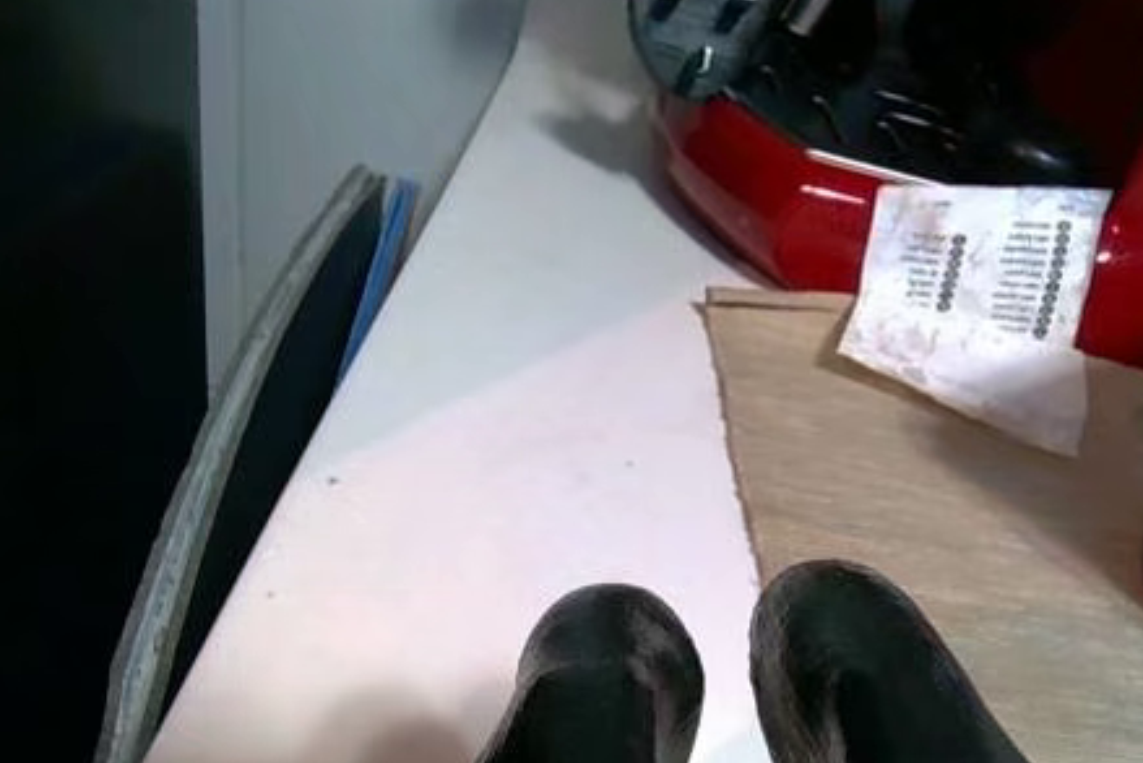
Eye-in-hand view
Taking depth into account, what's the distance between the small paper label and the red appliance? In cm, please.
6.2 centimeters

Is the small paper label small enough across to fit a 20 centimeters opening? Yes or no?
yes

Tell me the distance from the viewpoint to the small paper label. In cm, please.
33.5 centimeters

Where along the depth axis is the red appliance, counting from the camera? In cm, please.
36.0 centimeters

